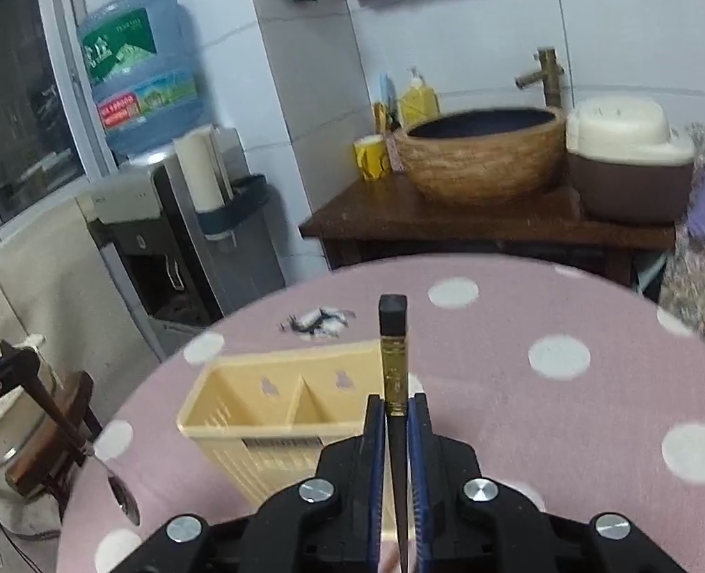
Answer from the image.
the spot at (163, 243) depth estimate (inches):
36.0
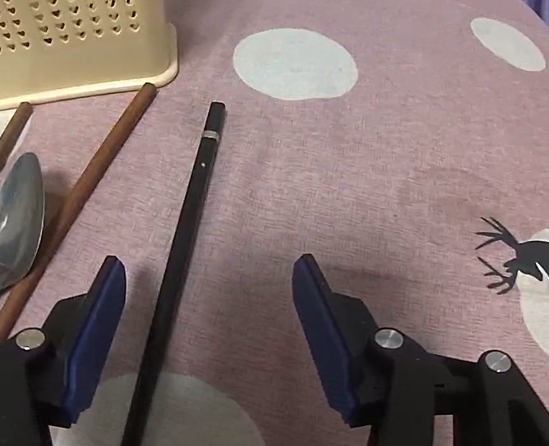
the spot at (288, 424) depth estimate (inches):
4.7
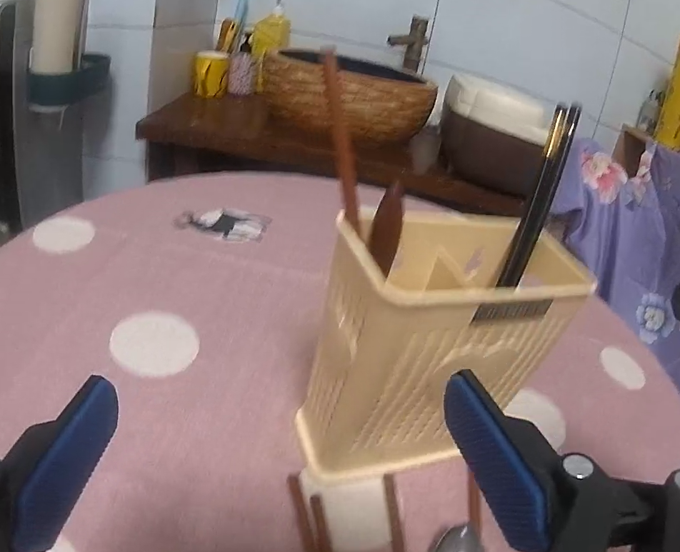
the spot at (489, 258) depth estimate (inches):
10.6
